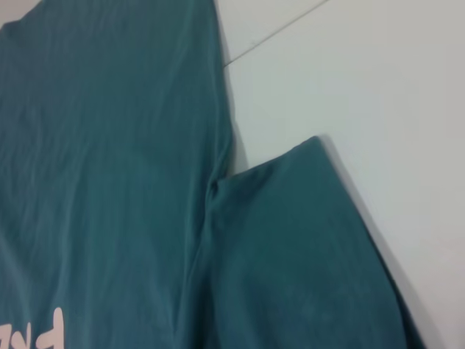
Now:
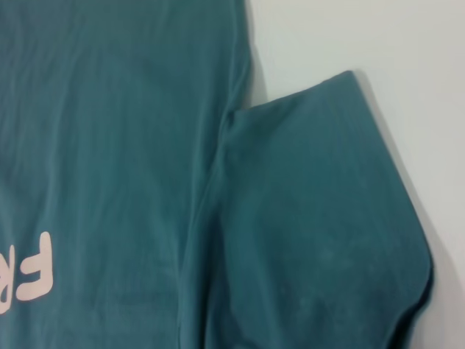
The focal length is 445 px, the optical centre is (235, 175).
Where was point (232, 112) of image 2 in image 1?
[215, 181]
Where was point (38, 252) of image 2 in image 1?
[52, 327]
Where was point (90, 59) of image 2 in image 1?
[98, 146]
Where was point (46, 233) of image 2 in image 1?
[59, 308]
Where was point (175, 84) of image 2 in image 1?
[169, 161]
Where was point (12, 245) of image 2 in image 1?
[29, 322]
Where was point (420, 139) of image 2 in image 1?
[380, 193]
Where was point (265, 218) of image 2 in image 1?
[249, 278]
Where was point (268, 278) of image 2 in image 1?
[255, 337]
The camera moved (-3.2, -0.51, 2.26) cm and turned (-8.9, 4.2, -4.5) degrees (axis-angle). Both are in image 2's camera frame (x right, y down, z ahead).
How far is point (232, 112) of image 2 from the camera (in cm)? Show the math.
Same point in image 1: (215, 181)
Lens distortion: small
With the camera's turn undone = (215, 181) rotated by (8.9, -4.2, 4.5) degrees = (184, 108)
Disparity in x = 184 − 232 = -48 px
Pixels from centre = 184 − 235 = -51 px
Depth = (focal length × move right − pixels from centre × move ahead) / disparity = (445 × (-3.2) − (-51) × 2.26) / (-48) = (-1424 − (-115.26)) / (-48) = -1308.74 / (-48) = 27.3 cm
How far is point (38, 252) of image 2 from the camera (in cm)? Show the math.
Same point in image 1: (52, 327)
Lens distortion: small
With the camera's turn undone = (52, 327) rotated by (8.9, -4.2, 4.5) degrees = (12, 241)
Disparity in x = 12 − 38 = -26 px
Pixels from centre = 12 − 235 = -223 px
Depth = (focal length × move right − pixels from centre × move ahead) / disparity = (445 × (-3.2) − (-223) × 2.26) / (-26) = (-1424 − (-503.98)) / (-26) = -920.02 / (-26) = 35.4 cm
